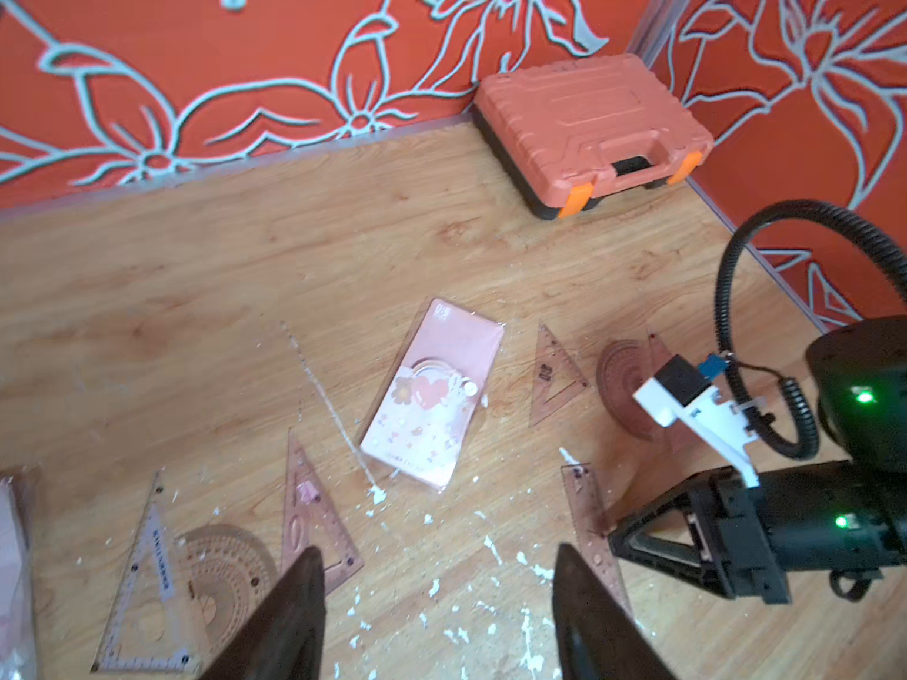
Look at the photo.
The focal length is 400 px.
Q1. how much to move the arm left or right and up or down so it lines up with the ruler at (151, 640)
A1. 7.4 in left and 7.7 in down

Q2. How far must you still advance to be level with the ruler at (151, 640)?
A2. 3.4 in

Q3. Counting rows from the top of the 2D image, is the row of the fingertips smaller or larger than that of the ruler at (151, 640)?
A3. smaller

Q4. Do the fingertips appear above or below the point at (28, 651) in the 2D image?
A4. above

